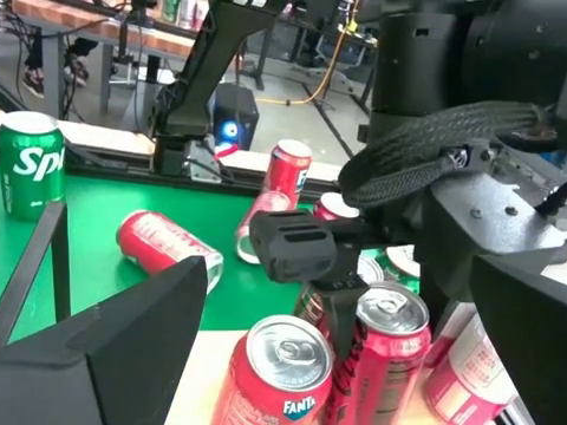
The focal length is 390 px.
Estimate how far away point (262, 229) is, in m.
0.198
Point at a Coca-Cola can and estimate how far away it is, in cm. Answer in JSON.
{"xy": [469, 388], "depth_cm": 33.3}
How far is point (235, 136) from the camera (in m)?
2.167
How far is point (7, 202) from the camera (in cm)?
45.6
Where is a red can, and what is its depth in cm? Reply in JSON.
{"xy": [377, 373], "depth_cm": 24.1}
